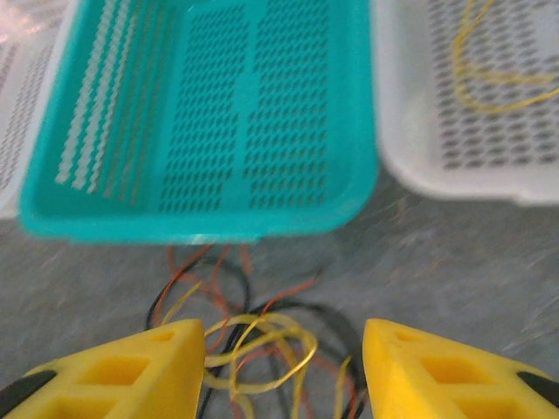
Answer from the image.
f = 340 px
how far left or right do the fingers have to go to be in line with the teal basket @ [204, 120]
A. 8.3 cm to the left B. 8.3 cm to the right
A.
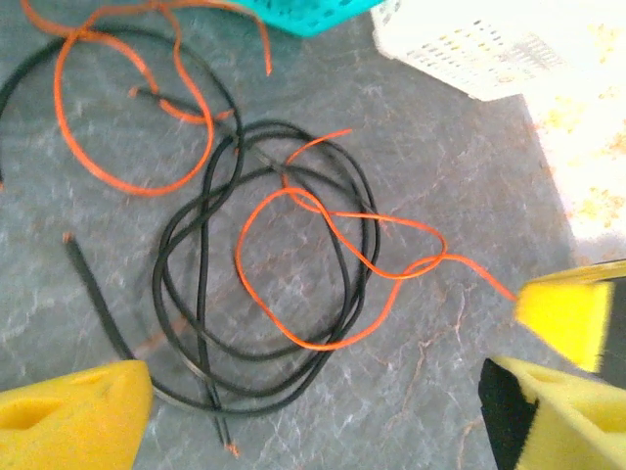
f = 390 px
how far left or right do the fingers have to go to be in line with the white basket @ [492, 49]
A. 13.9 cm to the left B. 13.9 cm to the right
B.
